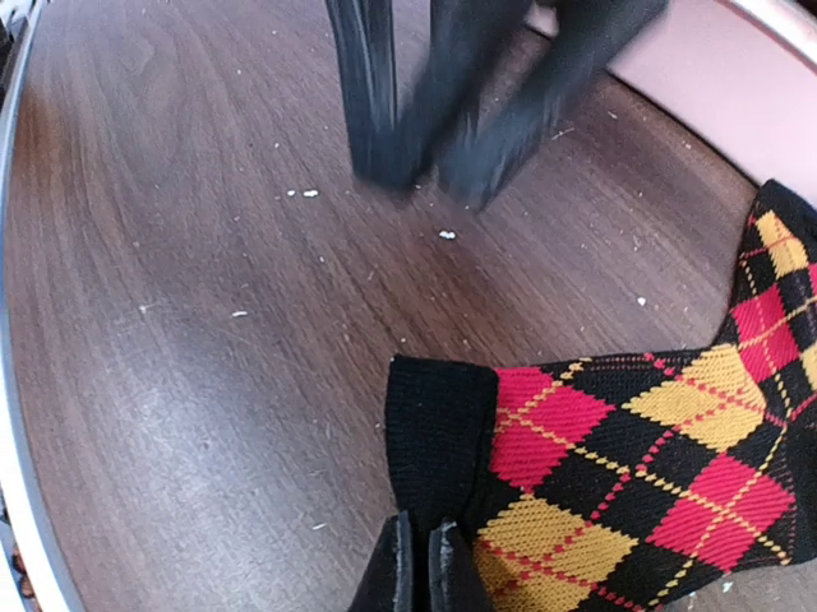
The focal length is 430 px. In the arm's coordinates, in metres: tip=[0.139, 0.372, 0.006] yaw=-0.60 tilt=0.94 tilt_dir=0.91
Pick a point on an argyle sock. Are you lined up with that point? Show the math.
Argyle sock: at (619, 481)
Going straight down, the gripper lands at: (420, 534)
Gap right in the picture ~ 0.053 m
Gap up in the picture ~ 0.010 m
Picture right, in the arm's axes = (cos(yaw), sin(yaw)) = (cos(-0.60), sin(-0.60)) = (0.825, -0.565)
Picture up, in the arm's axes = (-sin(yaw), cos(yaw)) = (0.565, 0.825)
Move = gap right * picture right + gap up * picture up = 0.053 * (0.825, -0.565) + 0.010 * (0.565, 0.825) = (0.049, -0.022) m
New position = tip + move = (0.139, 0.372) + (0.049, -0.022) = (0.188, 0.350) m
Length of the move = sqrt(0.049**2 + (-0.022)**2) = 0.054 m
Lined up (within 0.02 m)? 0.054 >= 0.02, so no
